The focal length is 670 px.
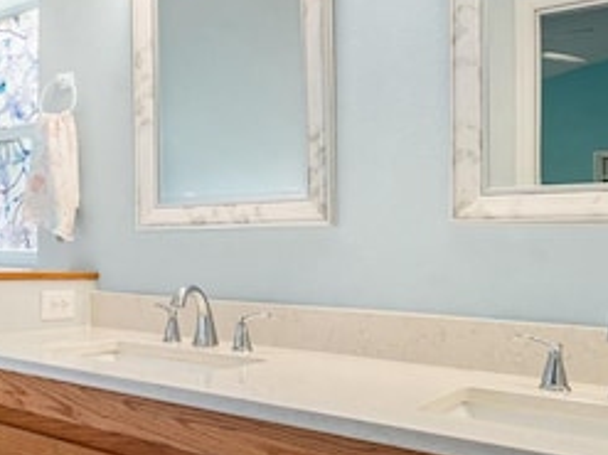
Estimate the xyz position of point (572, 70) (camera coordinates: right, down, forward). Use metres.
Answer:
(0.47, -0.29, 1.42)

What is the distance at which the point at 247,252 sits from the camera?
5.58 ft

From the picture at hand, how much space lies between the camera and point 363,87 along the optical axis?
1.58 metres

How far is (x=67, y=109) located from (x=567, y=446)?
1.65 meters

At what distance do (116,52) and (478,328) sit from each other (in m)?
1.23

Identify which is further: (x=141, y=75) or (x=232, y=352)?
(x=141, y=75)

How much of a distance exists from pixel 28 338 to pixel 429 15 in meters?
1.17

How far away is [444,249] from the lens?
58.8 inches

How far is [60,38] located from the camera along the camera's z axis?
2020mm

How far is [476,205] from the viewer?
1459mm

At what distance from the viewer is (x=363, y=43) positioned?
159 cm

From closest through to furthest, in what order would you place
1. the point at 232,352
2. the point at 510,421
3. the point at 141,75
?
the point at 510,421 < the point at 232,352 < the point at 141,75

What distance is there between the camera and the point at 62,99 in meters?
2.00

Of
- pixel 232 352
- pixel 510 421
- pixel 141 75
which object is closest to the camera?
pixel 510 421

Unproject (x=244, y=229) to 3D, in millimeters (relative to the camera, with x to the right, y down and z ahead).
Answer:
(-162, 7, 1708)

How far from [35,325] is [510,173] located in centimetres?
119

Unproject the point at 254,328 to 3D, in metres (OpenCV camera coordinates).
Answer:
(-0.13, 0.25, 1.65)

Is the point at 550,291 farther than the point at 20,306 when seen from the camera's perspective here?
No

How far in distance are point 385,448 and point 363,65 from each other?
36.4 inches

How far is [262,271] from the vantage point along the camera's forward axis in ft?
5.51

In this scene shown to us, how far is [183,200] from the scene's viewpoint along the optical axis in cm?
180

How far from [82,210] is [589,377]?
135 centimetres
